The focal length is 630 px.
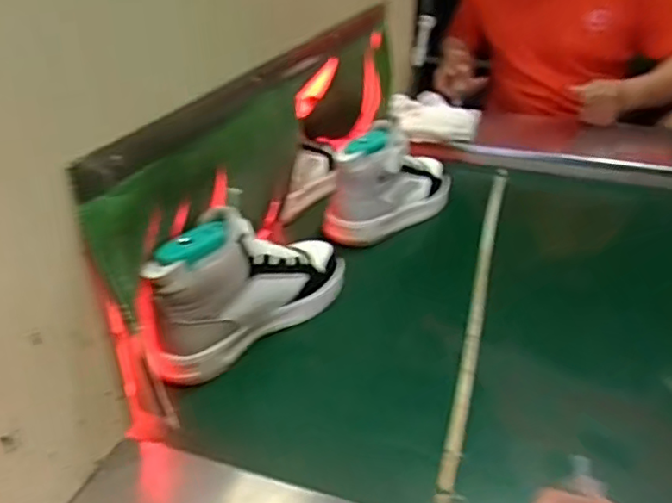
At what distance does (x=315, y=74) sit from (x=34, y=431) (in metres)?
0.590

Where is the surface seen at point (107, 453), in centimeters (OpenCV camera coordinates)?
(-18.3, 16.2, 50.3)

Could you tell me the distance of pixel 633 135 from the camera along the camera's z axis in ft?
3.964

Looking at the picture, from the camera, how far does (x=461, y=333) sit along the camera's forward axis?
0.690 metres

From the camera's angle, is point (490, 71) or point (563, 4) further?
point (490, 71)

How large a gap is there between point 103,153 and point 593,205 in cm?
86.5

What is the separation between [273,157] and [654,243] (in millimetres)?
588

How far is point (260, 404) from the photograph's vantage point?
0.634m

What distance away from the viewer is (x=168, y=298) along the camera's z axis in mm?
565

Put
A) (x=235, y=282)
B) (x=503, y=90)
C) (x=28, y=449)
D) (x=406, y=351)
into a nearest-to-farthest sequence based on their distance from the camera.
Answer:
(x=28, y=449) → (x=235, y=282) → (x=406, y=351) → (x=503, y=90)

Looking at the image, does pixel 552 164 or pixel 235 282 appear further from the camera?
pixel 552 164

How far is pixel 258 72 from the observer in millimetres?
651

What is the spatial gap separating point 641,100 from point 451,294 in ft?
2.231

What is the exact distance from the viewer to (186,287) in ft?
1.873

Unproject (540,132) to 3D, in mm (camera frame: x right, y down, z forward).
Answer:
(452, -264, 1392)

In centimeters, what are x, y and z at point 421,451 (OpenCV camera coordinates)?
(7.4, 17.4, 54.8)

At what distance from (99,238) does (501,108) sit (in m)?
1.239

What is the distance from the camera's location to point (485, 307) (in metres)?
0.724

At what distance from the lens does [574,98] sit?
1263 mm

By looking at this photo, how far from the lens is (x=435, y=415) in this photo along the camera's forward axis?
0.581m

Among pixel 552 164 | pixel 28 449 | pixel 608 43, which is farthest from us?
pixel 608 43

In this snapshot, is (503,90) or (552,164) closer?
(552,164)

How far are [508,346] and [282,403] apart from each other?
246 mm
